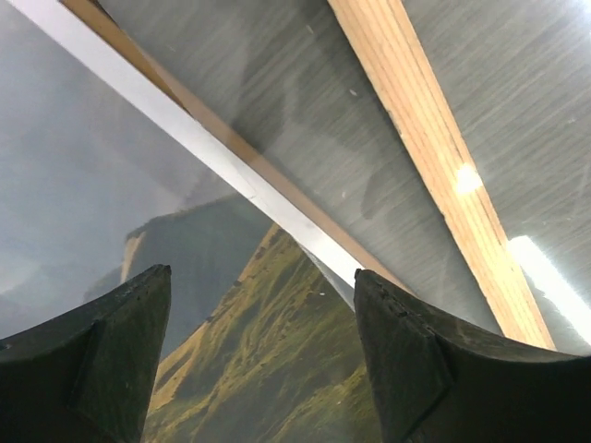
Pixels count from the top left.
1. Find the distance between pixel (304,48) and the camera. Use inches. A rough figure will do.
5 in
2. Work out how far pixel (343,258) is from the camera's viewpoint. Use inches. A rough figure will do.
7 in
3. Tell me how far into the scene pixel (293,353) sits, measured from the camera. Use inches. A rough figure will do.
9 in
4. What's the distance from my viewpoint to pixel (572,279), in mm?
196 mm
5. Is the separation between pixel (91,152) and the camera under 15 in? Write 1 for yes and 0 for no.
1
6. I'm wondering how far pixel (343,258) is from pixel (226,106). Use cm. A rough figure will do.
8 cm
